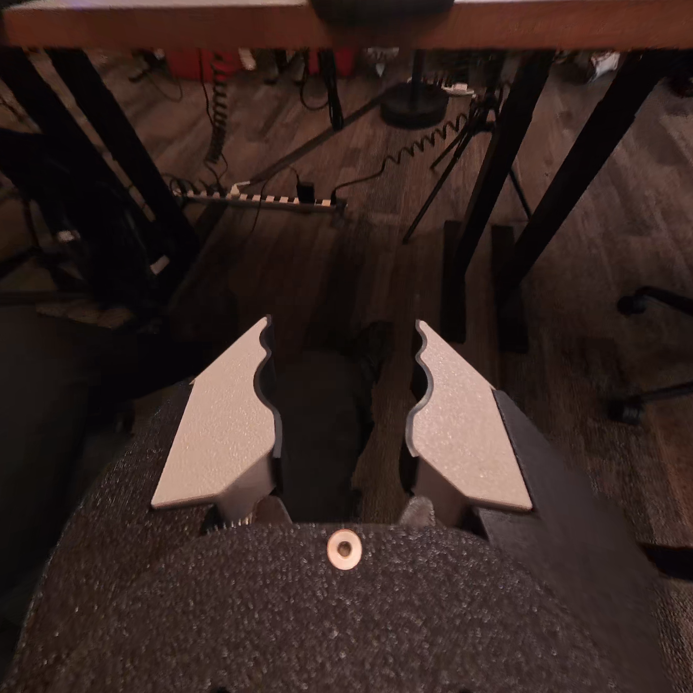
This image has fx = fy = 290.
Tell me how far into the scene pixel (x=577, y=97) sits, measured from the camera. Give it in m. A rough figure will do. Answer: 1.67 m, roughly.
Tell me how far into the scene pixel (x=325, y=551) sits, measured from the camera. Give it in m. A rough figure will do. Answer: 0.05 m, roughly.
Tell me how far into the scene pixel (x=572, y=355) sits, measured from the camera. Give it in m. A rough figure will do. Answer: 0.88 m, roughly.
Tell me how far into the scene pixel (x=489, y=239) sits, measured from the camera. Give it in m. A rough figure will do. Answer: 1.13 m, roughly.
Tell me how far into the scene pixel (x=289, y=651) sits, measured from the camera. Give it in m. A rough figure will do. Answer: 0.04 m, roughly.
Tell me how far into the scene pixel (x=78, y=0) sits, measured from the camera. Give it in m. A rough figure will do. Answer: 0.33 m, roughly.
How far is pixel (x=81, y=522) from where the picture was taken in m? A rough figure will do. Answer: Estimated at 0.06 m.
